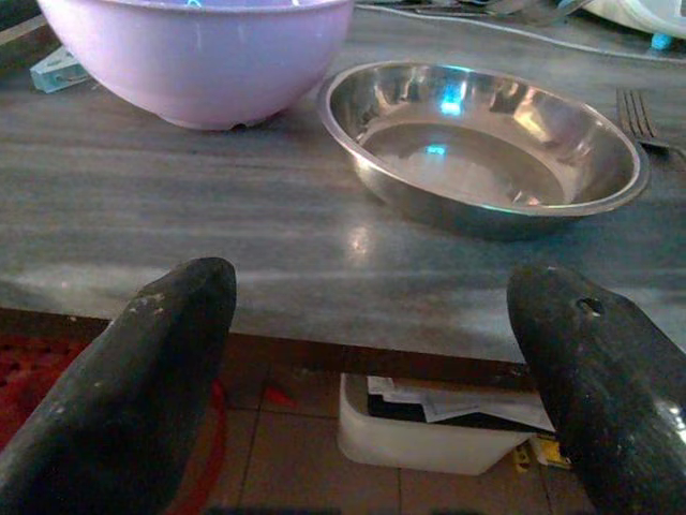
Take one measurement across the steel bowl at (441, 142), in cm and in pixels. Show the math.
True size ≈ 12.8 cm
Edges: (319, 112), (640, 192)
Size in pixels = √((640 - 319)² + (192 - 112)²) = 331 px
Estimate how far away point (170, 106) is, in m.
0.196
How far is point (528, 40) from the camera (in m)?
0.454
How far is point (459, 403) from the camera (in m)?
0.641
